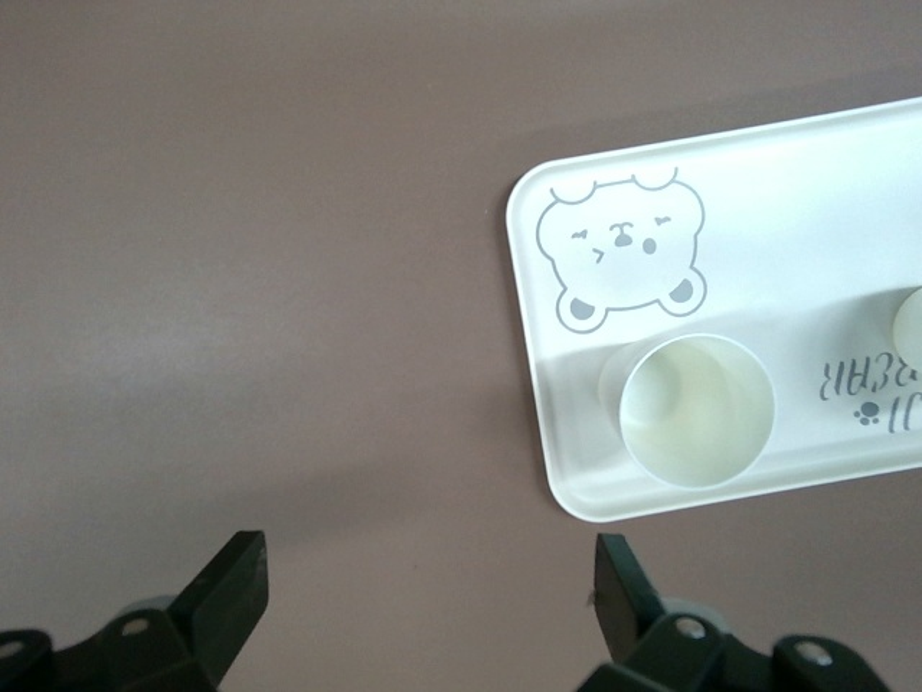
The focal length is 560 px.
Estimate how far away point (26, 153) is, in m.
0.336
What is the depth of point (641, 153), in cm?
32.8
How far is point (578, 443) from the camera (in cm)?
35.0
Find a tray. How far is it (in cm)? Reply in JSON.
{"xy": [807, 202], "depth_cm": 33.8}
